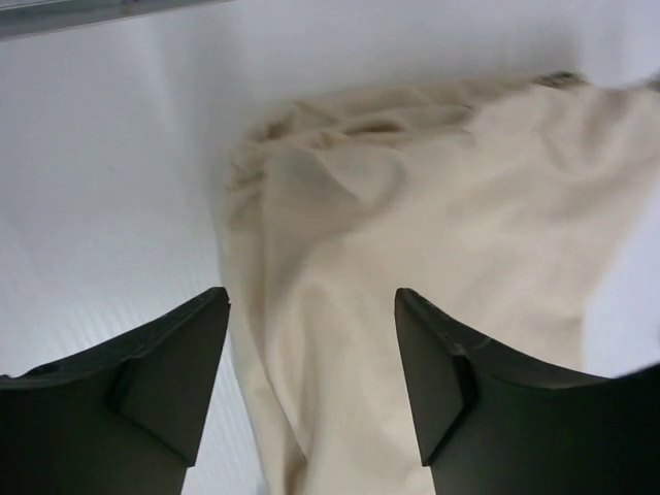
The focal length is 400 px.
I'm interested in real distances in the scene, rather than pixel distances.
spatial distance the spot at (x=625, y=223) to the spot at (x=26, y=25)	354 millimeters.
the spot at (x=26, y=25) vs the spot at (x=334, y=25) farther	The spot at (x=334, y=25).
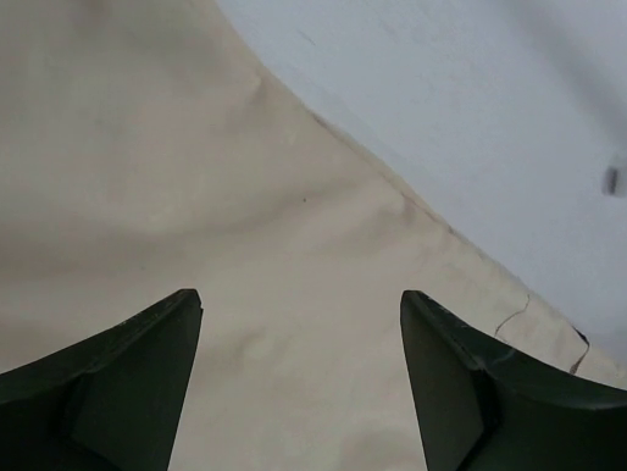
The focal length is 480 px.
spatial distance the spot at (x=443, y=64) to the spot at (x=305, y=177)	136 millimeters.
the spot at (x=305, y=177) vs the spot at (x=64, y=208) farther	The spot at (x=305, y=177).
